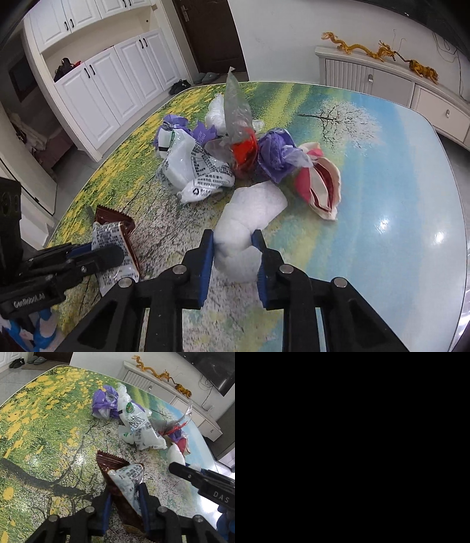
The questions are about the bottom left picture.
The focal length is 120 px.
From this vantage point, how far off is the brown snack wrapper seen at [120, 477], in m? approx. 0.103 m
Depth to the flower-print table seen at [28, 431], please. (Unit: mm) approx. 141 mm
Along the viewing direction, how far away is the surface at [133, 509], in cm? approx. 9.1 cm
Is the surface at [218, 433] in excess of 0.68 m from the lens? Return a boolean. true
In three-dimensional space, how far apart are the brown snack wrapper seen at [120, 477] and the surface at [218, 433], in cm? approx. 216.3 cm
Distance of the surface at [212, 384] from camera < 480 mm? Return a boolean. false
